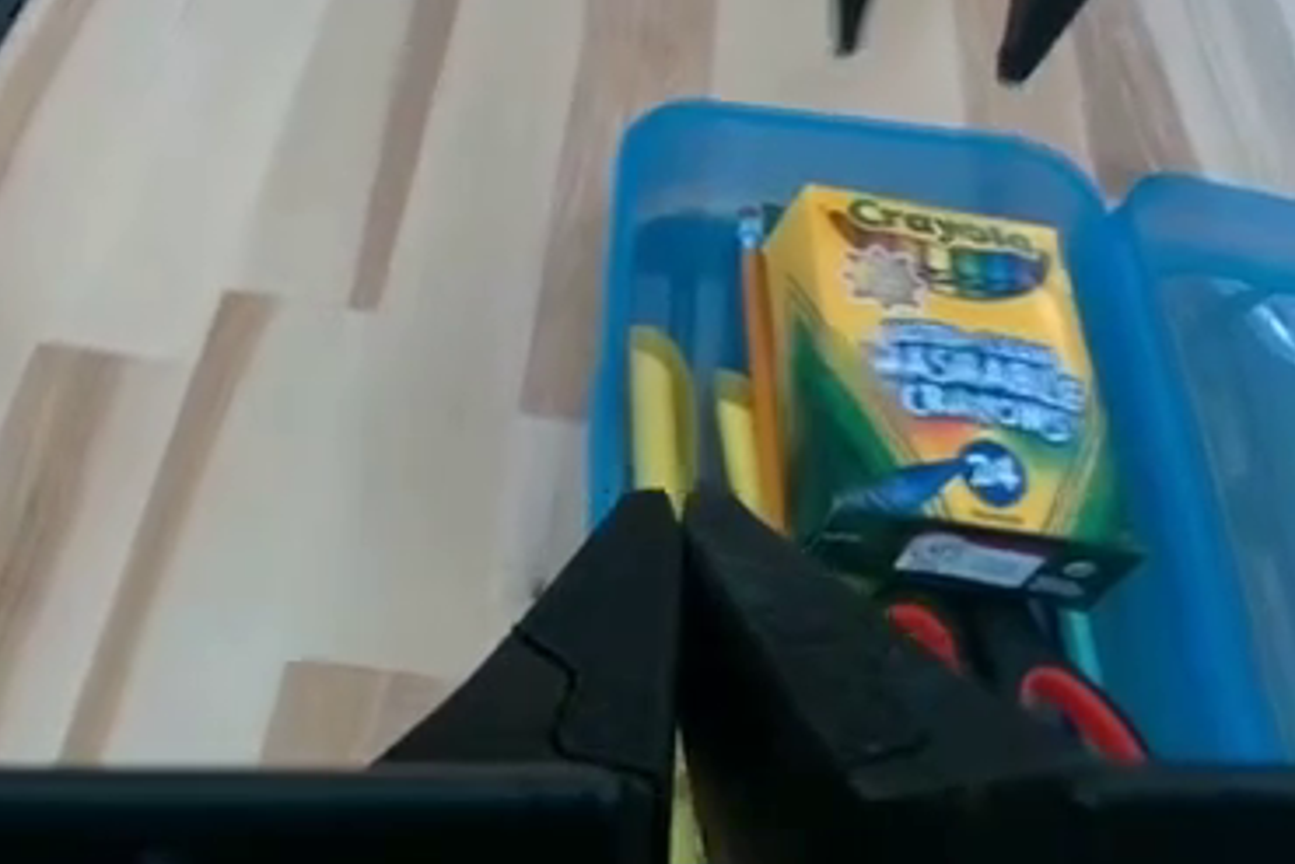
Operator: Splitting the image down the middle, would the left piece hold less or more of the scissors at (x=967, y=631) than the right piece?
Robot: Less
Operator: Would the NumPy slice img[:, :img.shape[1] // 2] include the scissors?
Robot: No
